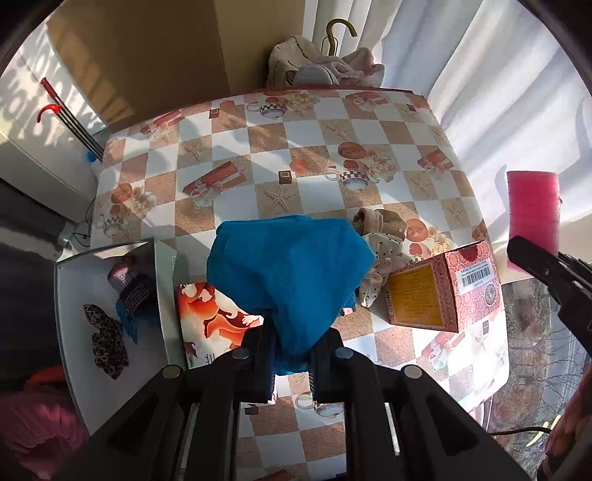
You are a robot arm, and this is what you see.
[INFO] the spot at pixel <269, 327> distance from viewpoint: 9.4 centimeters
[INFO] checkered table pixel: <296, 148>
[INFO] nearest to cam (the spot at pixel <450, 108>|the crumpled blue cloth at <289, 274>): The crumpled blue cloth at <289, 274>
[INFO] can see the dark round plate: NO
